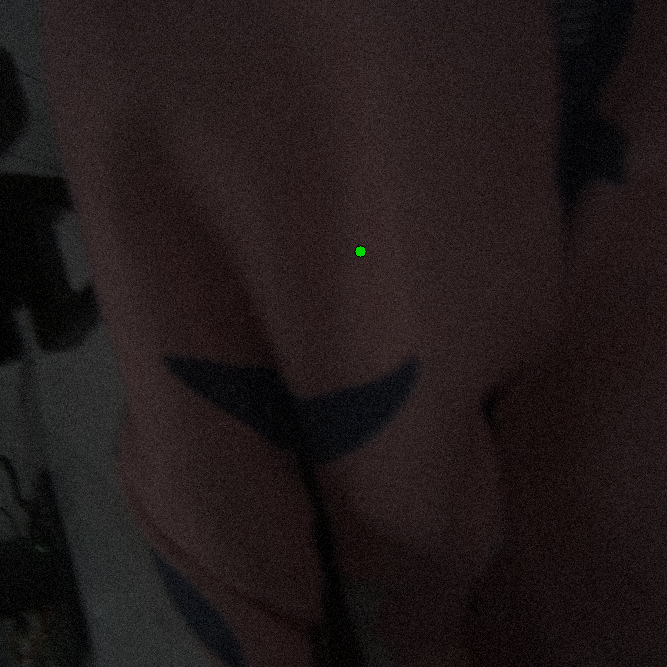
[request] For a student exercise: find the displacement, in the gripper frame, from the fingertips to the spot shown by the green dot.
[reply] 0.7cm to the right; 7.6cm up; 0.8cm back
